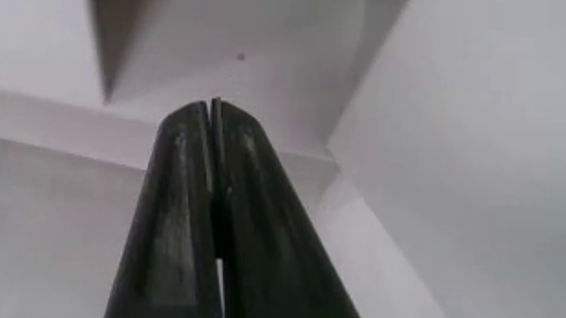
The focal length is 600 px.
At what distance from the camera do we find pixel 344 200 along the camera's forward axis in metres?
0.825

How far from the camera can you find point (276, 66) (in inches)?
28.59

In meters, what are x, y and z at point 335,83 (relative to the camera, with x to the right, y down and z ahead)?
(0.058, -0.092, 0.738)

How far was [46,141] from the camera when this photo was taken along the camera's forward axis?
2.551 feet

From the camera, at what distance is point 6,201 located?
0.763 metres

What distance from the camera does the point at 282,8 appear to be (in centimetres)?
76.4

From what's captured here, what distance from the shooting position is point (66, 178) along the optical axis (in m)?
0.783

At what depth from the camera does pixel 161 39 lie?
0.723m

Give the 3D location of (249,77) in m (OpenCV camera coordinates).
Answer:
(-0.043, -0.097, 0.714)

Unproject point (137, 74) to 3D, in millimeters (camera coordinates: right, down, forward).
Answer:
(-175, -103, 699)

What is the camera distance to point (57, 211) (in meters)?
0.769

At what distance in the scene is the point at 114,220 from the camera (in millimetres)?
776
